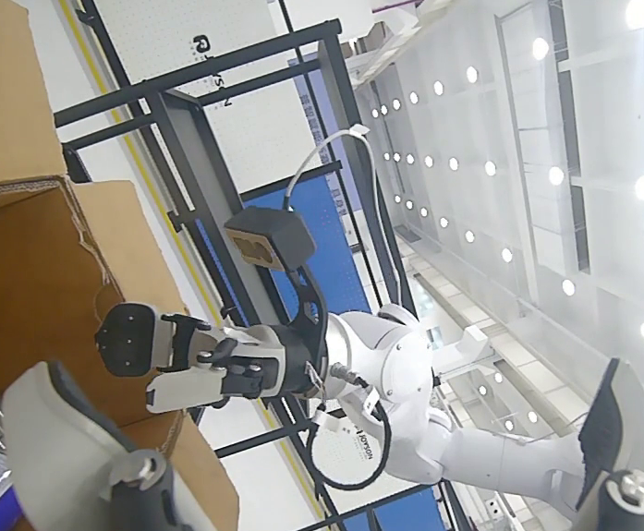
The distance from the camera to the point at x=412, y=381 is 0.414 m.
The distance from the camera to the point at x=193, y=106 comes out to 1.143 m.
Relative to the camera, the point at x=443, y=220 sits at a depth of 7.433 m.
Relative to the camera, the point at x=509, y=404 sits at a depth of 5.945 m.
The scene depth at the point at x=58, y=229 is 0.399 m.
